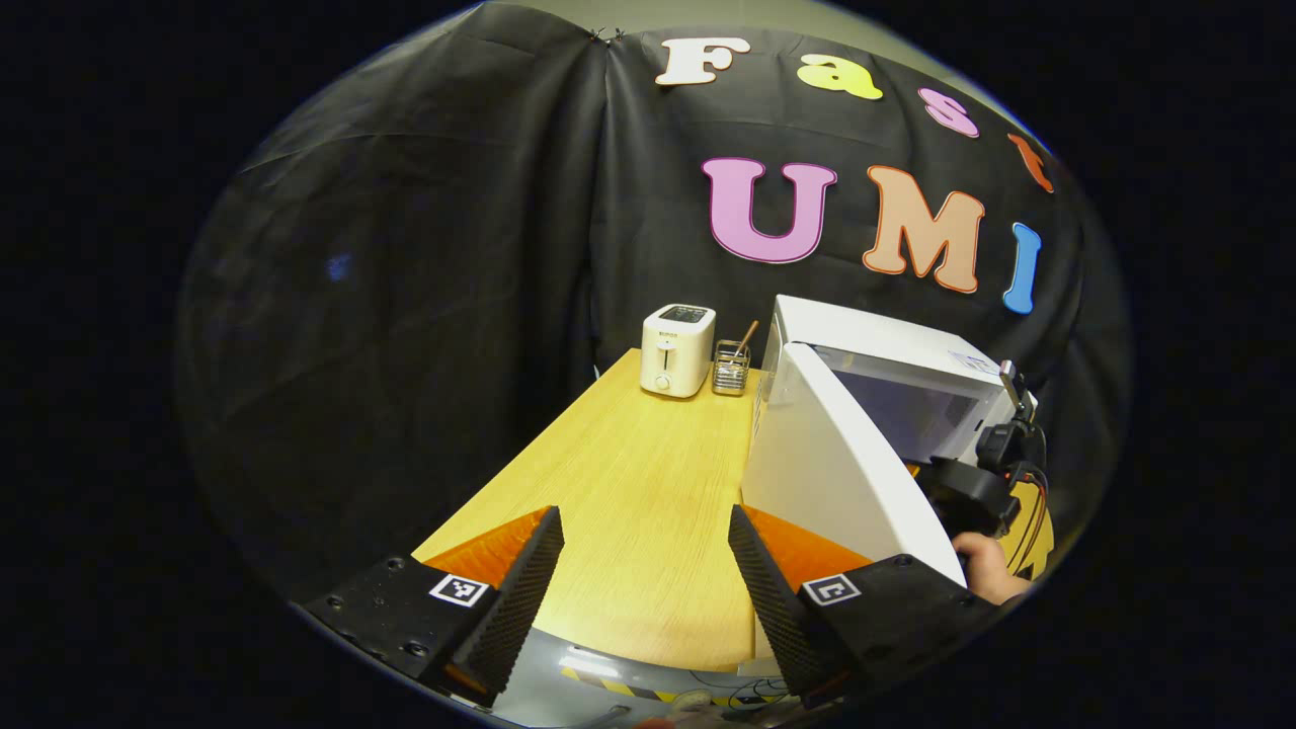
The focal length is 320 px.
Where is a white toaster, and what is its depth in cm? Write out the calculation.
Pixel: (676, 348)
Edges: (642, 346), (708, 355)
Span in pixels = sqrt((708 - 642)^2 + (355 - 346)^2) = 67 px
Real span ≈ 13.4 cm
Depth = focal length * real span / span in pixels = 320 * 13.4 / 67 = 64.0 cm
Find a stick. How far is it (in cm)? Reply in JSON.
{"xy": [748, 334], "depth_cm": 72.4}
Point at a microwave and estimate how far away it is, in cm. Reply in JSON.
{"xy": [891, 344], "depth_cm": 32.7}
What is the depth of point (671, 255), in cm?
80.0
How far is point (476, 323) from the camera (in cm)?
52.3
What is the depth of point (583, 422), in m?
0.558
